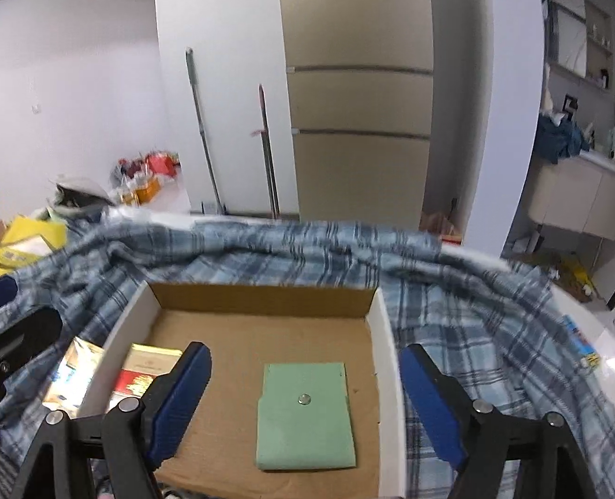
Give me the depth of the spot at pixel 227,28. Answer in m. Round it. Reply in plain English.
In this image, the depth of the spot at pixel 227,28 is roughly 1.2 m.
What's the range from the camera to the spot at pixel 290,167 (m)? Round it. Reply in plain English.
Relative to the camera, the spot at pixel 290,167 sits at a depth of 1.6 m.
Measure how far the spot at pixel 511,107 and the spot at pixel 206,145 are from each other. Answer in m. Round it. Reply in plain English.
The direct distance between the spot at pixel 511,107 and the spot at pixel 206,145 works out to 1.7 m.
